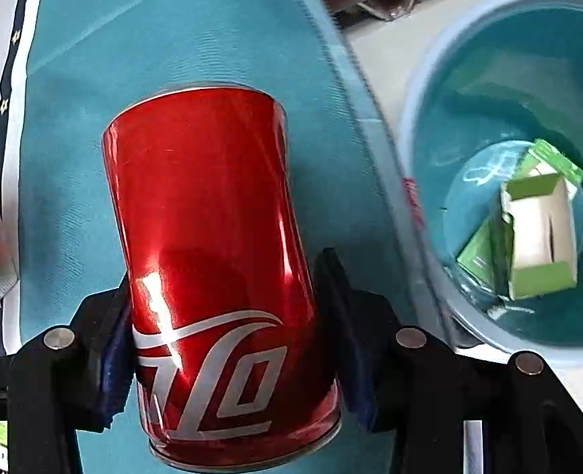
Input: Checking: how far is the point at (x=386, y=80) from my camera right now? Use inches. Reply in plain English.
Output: The range from the camera to the point at (x=386, y=80) is 26.6in.
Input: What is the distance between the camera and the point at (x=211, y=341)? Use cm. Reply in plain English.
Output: The point at (x=211, y=341) has a depth from the camera of 8.7cm.
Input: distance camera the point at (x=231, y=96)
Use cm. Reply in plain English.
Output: Relative to the camera, the point at (x=231, y=96) sits at a depth of 9.3cm.
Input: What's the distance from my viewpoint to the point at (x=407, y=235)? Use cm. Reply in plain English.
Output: The depth of the point at (x=407, y=235) is 18.4cm.
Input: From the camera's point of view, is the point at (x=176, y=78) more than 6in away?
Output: Yes
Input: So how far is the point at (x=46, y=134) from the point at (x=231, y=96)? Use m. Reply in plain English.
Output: The 3D distance between the point at (x=46, y=134) and the point at (x=231, y=96) comes to 0.242m.
